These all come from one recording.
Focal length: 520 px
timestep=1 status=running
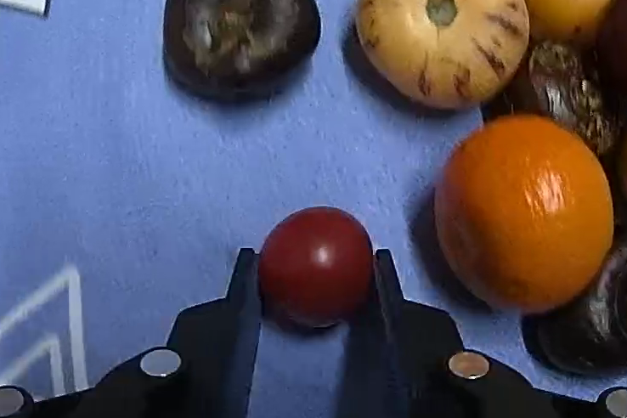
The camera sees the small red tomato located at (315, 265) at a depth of 11 centimeters.
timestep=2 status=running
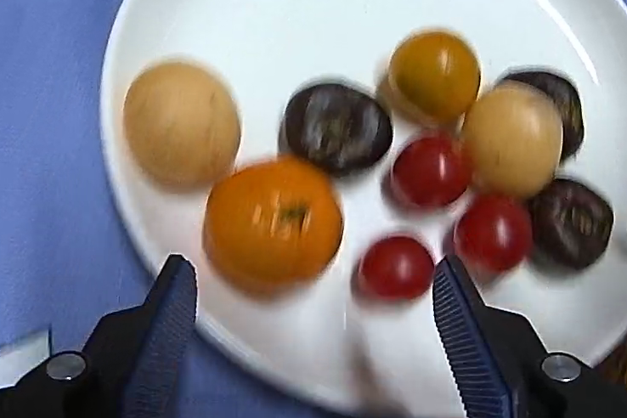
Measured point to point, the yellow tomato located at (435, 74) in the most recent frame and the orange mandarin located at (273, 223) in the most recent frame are 9 centimeters apart.
